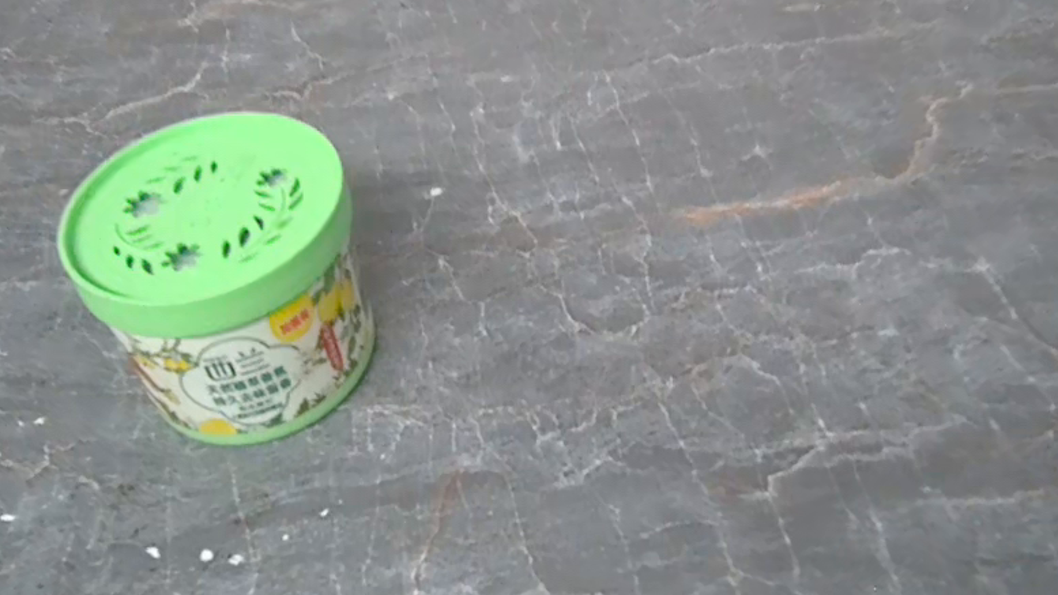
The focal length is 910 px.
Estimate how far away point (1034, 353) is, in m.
0.25
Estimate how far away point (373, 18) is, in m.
0.39
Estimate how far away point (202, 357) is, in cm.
21.5
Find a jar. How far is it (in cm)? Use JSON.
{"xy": [218, 279], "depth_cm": 20.8}
